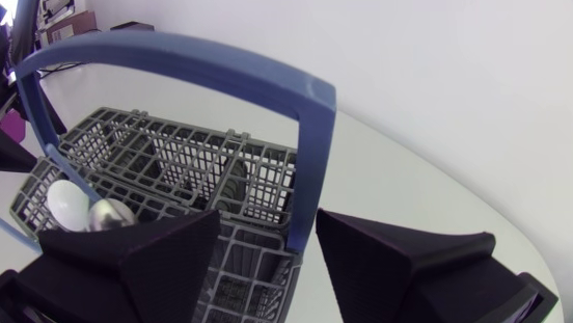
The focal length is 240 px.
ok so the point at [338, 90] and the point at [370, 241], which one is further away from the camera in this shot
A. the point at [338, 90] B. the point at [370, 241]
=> A
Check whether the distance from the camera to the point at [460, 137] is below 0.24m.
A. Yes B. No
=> B
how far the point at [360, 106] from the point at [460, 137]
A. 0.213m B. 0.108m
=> A
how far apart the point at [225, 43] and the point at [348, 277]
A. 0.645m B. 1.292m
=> A
